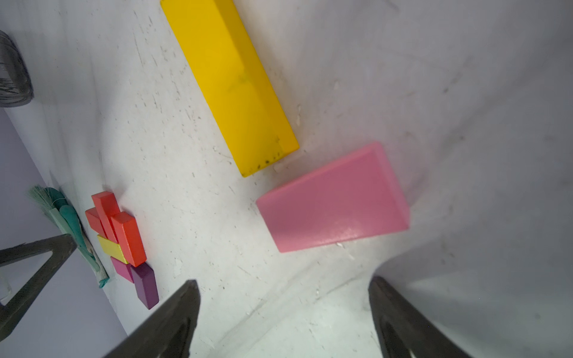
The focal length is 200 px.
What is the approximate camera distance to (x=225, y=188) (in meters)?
0.134

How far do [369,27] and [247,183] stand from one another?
9.1cm

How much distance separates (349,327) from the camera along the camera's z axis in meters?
0.114

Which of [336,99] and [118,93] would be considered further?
[118,93]

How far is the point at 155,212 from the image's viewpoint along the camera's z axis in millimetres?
202

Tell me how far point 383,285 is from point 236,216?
92 mm

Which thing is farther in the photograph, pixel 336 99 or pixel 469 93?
pixel 336 99

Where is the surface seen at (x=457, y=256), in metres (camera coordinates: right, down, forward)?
(0.066, 0.029, 0.076)

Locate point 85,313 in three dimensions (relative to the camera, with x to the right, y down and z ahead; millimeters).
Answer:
(-518, 337, 526)

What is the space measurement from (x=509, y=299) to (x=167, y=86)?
0.195 m

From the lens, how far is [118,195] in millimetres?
246

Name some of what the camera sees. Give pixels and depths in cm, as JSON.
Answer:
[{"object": "long yellow block", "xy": [232, 83], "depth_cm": 8.8}, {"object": "counter", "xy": [155, 139], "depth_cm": 16.1}, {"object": "light pink block", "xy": [332, 201], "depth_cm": 8.0}]

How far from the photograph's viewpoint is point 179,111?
13.5cm

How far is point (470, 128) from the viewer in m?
0.063

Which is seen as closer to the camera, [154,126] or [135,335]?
[135,335]

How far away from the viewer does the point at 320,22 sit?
0.076 meters

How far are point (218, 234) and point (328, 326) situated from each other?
0.094m

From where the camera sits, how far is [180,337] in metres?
0.083
